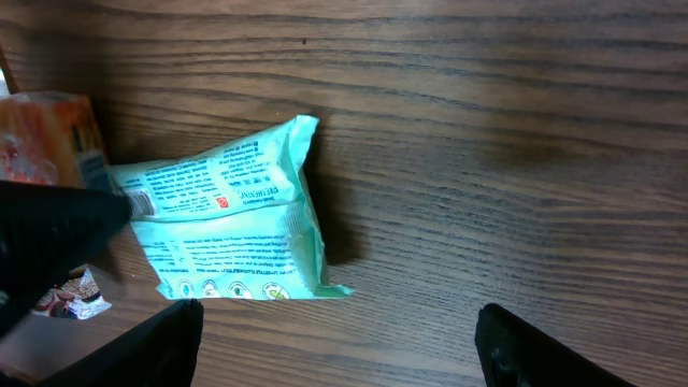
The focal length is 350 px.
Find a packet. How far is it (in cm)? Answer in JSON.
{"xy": [226, 227], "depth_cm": 15.0}
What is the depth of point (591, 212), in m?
0.12
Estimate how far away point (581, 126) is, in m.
0.11
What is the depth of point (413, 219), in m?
0.14
